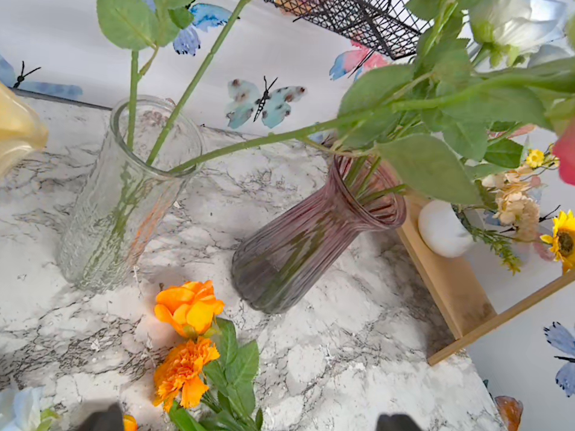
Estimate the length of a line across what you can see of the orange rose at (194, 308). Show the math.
Actual span: about 6.6 cm
Opposite edges: (160, 320), (220, 300)
Apparent span = sqrt((220 - 160)^2 + (320 - 300)^2) = 63 px
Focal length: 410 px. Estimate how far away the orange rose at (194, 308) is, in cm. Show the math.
Depth = focal length * actual span / apparent span = 410 * 6.6 / 63 = 43.0 cm
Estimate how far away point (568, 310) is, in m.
0.674
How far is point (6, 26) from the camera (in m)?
0.459
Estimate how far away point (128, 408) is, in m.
0.380
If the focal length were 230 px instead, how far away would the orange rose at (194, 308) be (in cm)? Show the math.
Depth = focal length * actual span / apparent span = 230 * 6.6 / 63 = 24.1 cm
